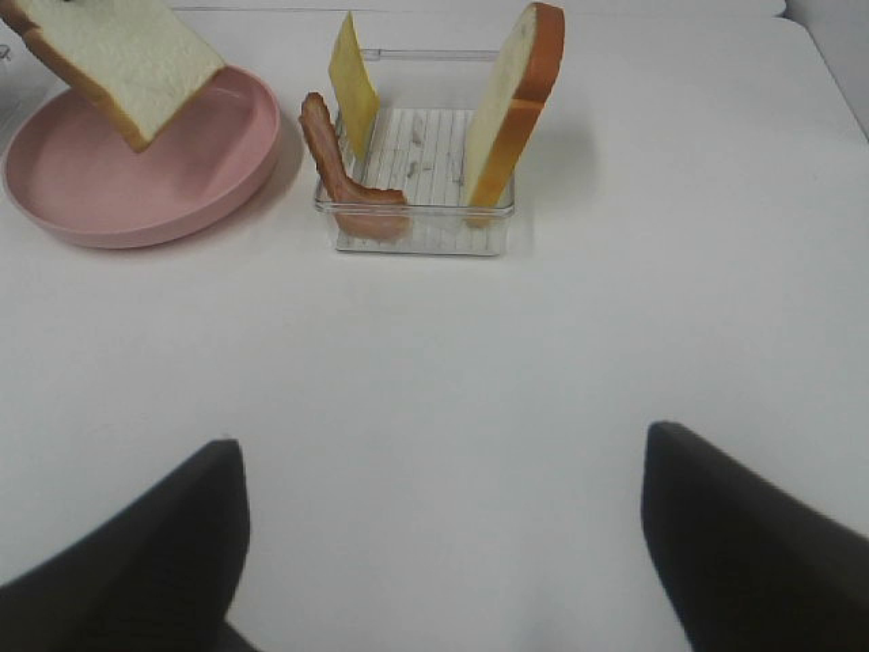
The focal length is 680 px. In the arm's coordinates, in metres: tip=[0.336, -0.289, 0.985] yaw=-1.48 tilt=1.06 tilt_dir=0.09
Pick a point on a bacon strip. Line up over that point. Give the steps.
Bacon strip: pixel (378, 227)
Going straight down, the gripper lands: below the image
Offset right in the image ≈ -0.029 m
Offset up in the image ≈ 0.276 m
Image right, in the arm's axes = (cos(yaw), sin(yaw)) = (cos(-1.48), sin(-1.48)) = (0.091, -0.996)
Image up, in the arm's axes = (-sin(yaw), cos(yaw)) = (0.996, 0.091)
Move = offset right * image right + offset up * image up = -0.029 * (0.091, -0.996) + 0.276 * (0.996, 0.091) = (0.272, 0.054) m
Goal = tip + move = (0.336, -0.289) + (0.272, 0.054) = (0.608, -0.235) m
Length of the move = sqrt(0.272^2 + 0.054^2) = 0.277 m
Lined up before moving (within 0.02 m)? 0.277 >= 0.02, so no
